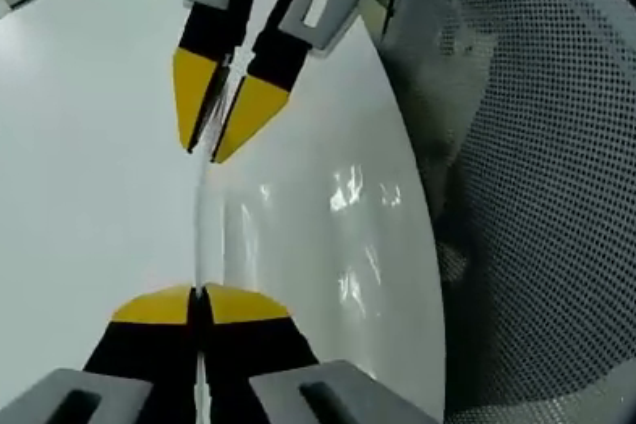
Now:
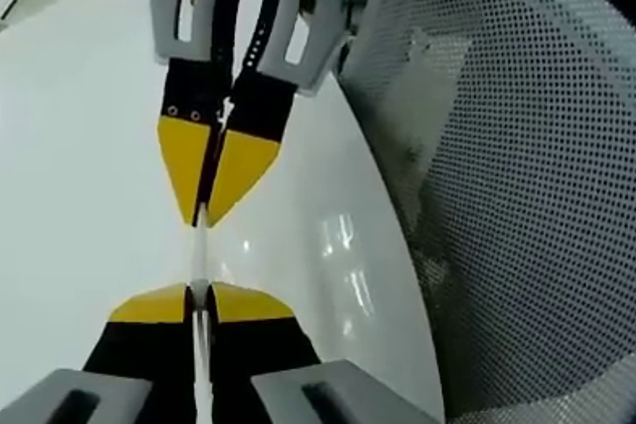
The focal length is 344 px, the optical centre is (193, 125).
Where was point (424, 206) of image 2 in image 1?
[447, 190]
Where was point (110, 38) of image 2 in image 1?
[162, 2]
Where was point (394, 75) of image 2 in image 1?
[430, 58]
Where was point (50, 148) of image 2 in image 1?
[95, 100]
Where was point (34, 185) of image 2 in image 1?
[75, 134]
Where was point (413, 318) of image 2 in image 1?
[423, 297]
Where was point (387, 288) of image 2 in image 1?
[402, 264]
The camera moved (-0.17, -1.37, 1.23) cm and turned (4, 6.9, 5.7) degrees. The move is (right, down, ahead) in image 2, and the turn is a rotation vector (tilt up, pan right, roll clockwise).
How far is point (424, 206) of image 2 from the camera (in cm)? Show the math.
Same point in image 1: (447, 190)
Lens distortion: too large to triangulate
Estimated depth ~ 19.6 cm
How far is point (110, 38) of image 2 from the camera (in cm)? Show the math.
Same point in image 1: (162, 2)
Lens distortion: small
Corrected for the turn = (162, 2) rotated by (-4, -6.9, -5.7) degrees = (110, 32)
Shift in y = 32 - 38 = -6 px, too small to triangulate
Estimated depth ~ 49.0 cm
